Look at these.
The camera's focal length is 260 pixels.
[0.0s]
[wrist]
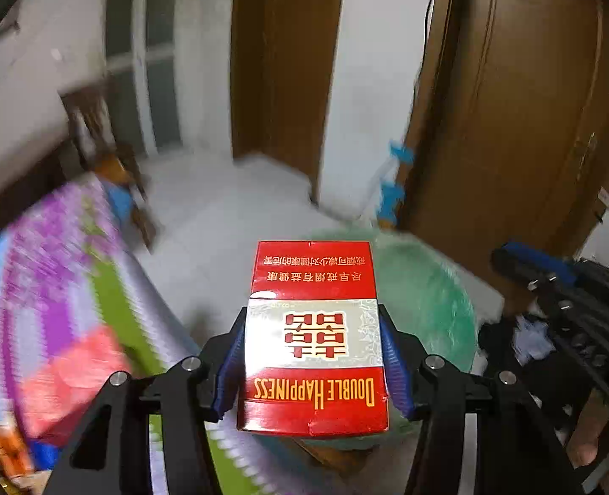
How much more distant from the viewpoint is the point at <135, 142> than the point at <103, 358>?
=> 5.3 ft farther.
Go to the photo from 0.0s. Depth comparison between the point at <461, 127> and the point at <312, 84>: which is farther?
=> The point at <312, 84> sits farther back.
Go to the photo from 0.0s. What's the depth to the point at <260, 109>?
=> It's about 5.9 ft away.
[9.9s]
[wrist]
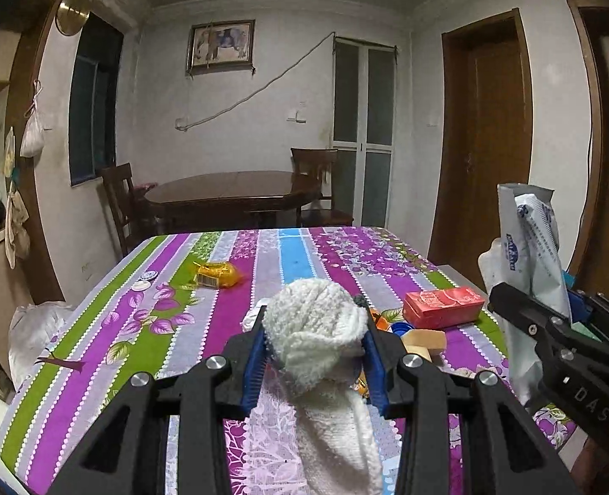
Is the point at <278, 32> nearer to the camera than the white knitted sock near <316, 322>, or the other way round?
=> The white knitted sock near <316, 322> is in front.
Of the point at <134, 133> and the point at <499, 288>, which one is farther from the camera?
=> Probably the point at <134, 133>.
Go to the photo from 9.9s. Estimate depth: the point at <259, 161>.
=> It's about 7.1 ft away.
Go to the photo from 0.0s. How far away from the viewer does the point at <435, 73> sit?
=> 2.5 ft, roughly.
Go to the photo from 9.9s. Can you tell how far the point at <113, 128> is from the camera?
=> Somewhere near 5.3 ft.
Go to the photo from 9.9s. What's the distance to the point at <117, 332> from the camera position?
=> It's roughly 1.0 ft from the lens.
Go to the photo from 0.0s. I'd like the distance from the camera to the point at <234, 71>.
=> Somewhere near 4.8 ft.
